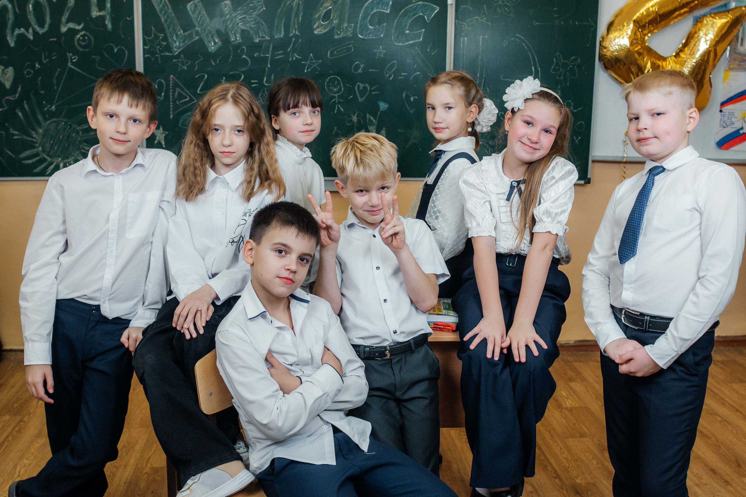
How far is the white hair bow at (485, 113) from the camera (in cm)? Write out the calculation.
Opposite edges: (492, 100), (478, 132)
Real size: about 10.8 cm
Apparent size = sqrt((492 - 478)^2 + (132 - 100)^2) = 35 px
Focal length: about 740 px
Depth = focal length * real size / apparent size = 740 * 10.8 / 35 = 228.3 cm
